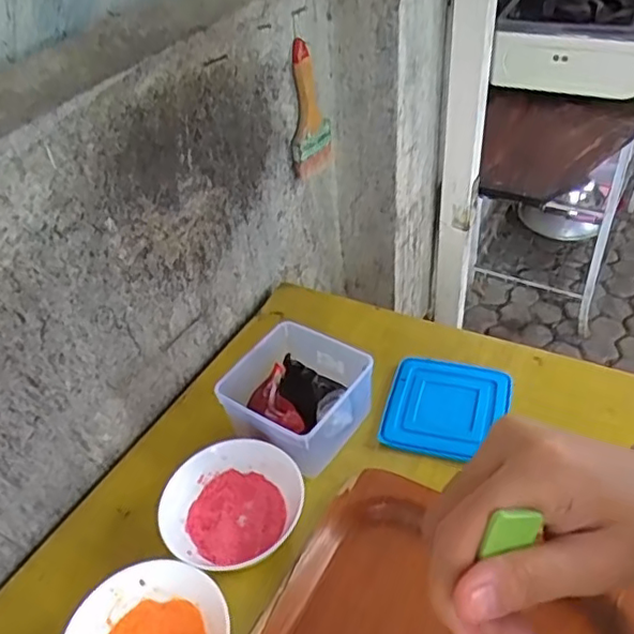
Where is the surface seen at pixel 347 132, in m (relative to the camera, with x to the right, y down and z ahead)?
(0.049, -0.295, 1.001)

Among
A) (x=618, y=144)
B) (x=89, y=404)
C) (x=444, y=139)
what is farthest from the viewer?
(x=618, y=144)

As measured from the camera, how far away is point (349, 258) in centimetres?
118.1

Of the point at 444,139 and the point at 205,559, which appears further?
the point at 444,139

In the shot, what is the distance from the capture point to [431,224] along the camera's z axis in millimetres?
1265

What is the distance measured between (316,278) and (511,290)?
1.128m

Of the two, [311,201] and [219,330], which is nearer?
[219,330]

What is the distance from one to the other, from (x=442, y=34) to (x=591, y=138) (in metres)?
0.485

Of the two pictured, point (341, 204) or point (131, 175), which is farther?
point (341, 204)

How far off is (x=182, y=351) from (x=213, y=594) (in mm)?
336

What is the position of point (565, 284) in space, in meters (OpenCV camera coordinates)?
(0.814, -0.107, 2.051)

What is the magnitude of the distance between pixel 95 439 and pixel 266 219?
1.285ft

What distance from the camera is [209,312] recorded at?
85.8 cm

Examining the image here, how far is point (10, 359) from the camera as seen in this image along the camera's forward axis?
23.30 inches

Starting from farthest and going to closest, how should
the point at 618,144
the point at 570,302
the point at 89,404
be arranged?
the point at 570,302
the point at 618,144
the point at 89,404

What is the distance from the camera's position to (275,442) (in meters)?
0.678

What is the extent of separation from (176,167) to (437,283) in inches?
31.74

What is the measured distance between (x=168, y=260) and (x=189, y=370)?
17.1 cm

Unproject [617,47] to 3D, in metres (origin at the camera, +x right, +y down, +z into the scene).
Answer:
(0.615, -0.551, 1.284)

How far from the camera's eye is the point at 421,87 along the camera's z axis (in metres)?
1.017

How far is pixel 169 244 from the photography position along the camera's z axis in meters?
0.747

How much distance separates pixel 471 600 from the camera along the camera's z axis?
7.43 inches

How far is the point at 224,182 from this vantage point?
803mm
